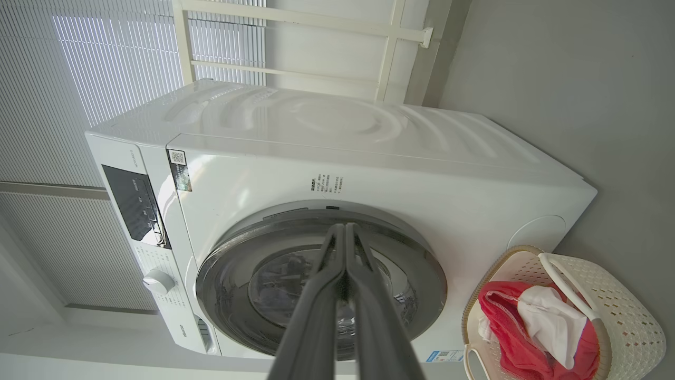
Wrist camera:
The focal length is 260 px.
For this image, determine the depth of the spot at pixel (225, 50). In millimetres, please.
1196
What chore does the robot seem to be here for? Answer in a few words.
doing laundry
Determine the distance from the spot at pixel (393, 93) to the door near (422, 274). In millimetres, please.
1101
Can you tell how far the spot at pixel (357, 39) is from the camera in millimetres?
1168
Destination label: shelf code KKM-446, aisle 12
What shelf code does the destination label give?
The shelf code on the label is KKM-446.
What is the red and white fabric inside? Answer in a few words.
a white plastic basket
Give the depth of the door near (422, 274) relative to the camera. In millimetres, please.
461
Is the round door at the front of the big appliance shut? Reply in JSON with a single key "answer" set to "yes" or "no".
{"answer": "yes"}
